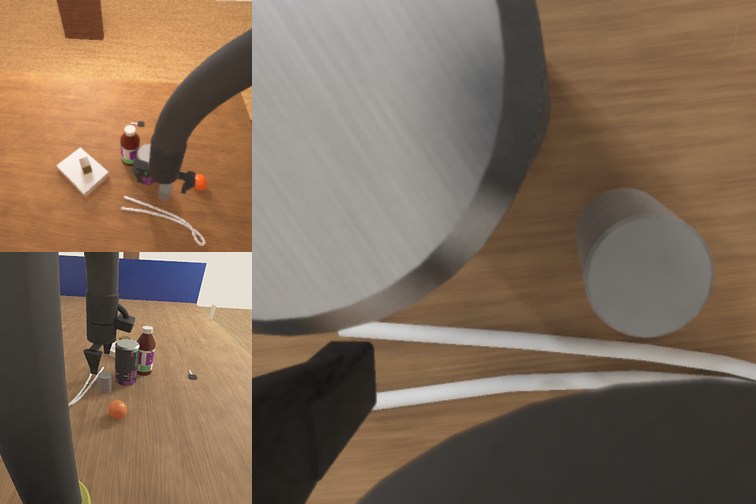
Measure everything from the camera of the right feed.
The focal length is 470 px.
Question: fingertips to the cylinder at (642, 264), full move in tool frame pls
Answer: 1.2 centimetres right, 1.9 centimetres up and 2.7 centimetres forward

